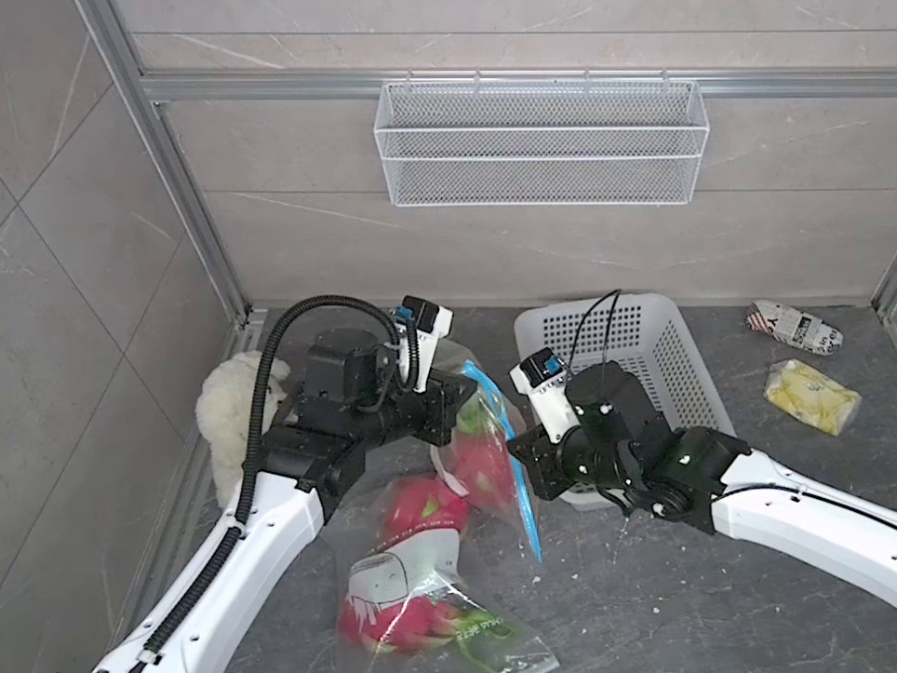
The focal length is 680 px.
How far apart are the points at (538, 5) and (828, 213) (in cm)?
58.1
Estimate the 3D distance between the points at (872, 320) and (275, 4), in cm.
110.3
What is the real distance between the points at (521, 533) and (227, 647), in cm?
39.0
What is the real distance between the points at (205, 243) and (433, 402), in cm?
66.7
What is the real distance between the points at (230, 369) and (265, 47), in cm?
43.3
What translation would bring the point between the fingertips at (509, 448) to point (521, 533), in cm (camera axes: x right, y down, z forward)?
1.4, 10.2, 0.6
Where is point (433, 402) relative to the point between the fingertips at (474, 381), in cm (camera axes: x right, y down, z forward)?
-3.4, 1.9, -9.9
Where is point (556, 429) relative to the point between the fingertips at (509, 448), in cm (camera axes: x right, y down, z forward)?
5.1, -3.2, -9.8
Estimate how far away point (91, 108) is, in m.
0.869
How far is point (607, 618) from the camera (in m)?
0.875
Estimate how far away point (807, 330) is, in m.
1.140
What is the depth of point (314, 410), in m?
0.599
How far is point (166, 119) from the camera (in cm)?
98.3
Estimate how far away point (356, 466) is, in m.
0.597
